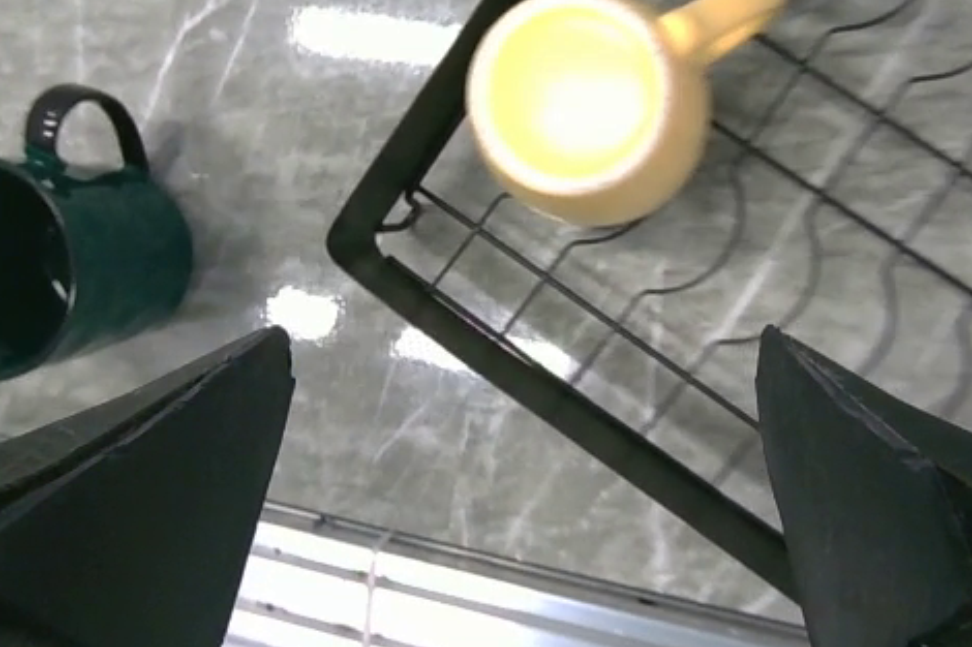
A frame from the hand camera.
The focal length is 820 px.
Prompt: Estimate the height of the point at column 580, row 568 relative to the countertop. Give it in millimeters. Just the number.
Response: 0

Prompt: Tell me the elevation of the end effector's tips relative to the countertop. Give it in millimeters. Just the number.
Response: 209

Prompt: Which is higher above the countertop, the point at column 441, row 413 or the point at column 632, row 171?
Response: point at column 632, row 171

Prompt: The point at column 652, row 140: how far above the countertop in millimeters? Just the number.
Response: 127

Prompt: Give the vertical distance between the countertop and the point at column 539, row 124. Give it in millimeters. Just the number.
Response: 130

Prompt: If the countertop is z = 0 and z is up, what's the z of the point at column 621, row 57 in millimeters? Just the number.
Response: 130

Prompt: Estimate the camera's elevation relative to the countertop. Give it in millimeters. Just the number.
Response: 354

